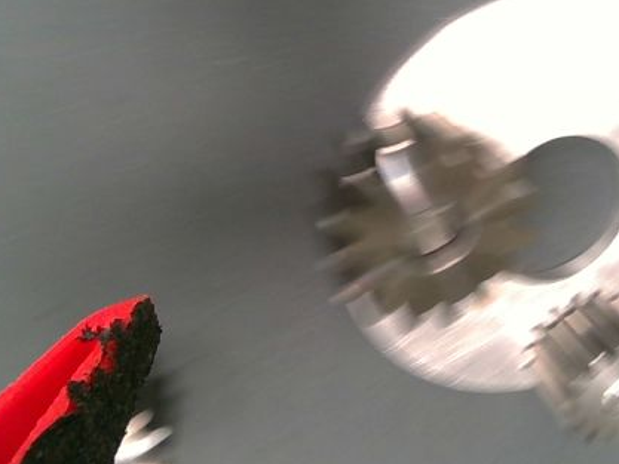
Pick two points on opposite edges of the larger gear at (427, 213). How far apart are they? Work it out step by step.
Real span ≈ 5.0 cm
Edges: (389, 311), (460, 132)
Span in pixels = √((460 - 389)² + (311 - 132)²) = 193 px
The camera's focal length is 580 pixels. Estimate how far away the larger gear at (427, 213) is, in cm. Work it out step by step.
Depth = focal length × real span / span in pixels = 580 × 5.0 / 193 = 15.0 cm
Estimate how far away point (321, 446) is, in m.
0.20
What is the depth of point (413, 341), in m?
0.19
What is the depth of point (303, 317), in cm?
18.0
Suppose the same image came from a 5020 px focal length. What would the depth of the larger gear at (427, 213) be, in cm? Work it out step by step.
Depth = focal length × real span / span in pixels = 5020 × 5.0 / 193 = 130.1 cm
